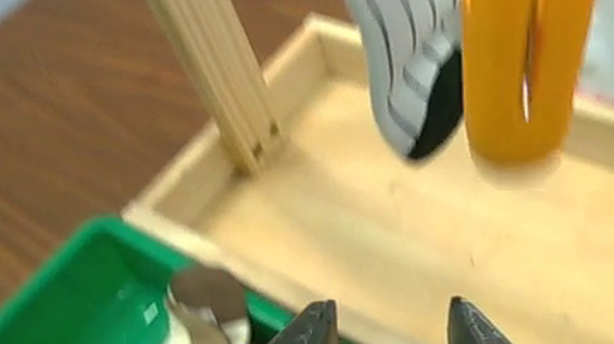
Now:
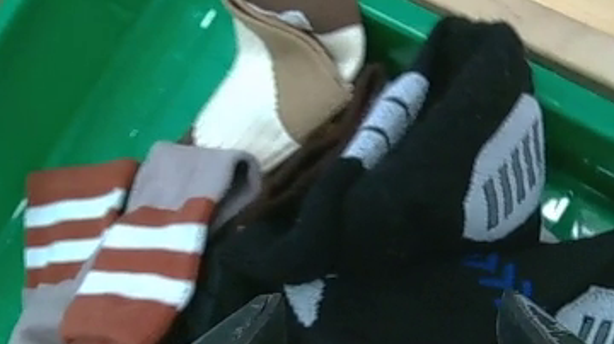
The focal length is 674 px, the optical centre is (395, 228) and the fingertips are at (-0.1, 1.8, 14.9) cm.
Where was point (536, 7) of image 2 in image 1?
[353, 313]
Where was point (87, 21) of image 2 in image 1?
[67, 312]
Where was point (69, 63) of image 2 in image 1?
[47, 339]
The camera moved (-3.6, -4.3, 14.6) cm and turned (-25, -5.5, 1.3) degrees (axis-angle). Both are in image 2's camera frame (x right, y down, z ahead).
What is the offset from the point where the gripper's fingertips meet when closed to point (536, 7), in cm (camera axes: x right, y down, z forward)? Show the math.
Match in image 1: (353, 313)
Lens distortion: small
Without the rotation = (353, 313) rotated by (25, 5.5, -1.3) degrees = (417, 12)
Disparity in x = 417 − 536 = -119 px
Pixels from centre = 417 − 395 = 22 px
Depth = (focal length × move right − pixels from centre × move ahead) / disparity = (674 × (-3.6) − 22 × 14.6) / (-119) = (-2426.4 − 321.2) / (-119) = -2747.6 / (-119) = 23.1 cm
Right of the camera = (x − centre x) × depth / focal length = (536 − 395) × 23.1 / 674 = 4.8 cm
Down from the camera = (y − centre y) × depth / focal length = (7 − 228) × 23.1 / 674 = -7.6 cm
Offset = (right, down, depth) − fingertips = (4.8, -7.6, 23.1) − (-0.1, 1.8, 14.9) = (4.9, -9.4, 8.2) cm
Between the fingers? no
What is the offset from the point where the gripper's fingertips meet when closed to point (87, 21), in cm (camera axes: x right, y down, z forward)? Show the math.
Match in image 1: (67, 312)
Lens distortion: small
Without the rotation = (67, 312) rotated by (25, 5.5, -1.3) degrees = (132, 20)
Disparity in x = 132 − 87 = 45 px
Pixels from centre = 132 − 395 = -263 px
Depth = (focal length × move right − pixels from centre × move ahead) / disparity = (674 × (-3.6) − (-263) × 14.6) / 45 = (-2426.4 − (-3839.8)) / 45 = 1413.4 / 45 = 31.4 cm
Right of the camera ≈ -14.5 cm
Down from the camera ≈ -9.8 cm
Offset = (right, down, depth) − fingertips = (-14.5, -9.8, 31.4) − (-0.1, 1.8, 14.9) = (-14.4, -11.6, 16.5) cm
Between the fingers? no
